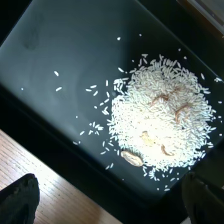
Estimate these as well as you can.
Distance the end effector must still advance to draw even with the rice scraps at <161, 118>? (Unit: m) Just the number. 0.119
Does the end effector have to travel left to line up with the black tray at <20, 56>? Yep
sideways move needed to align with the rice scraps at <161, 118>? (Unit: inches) right by 2.2
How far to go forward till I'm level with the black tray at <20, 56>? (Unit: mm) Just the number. 146
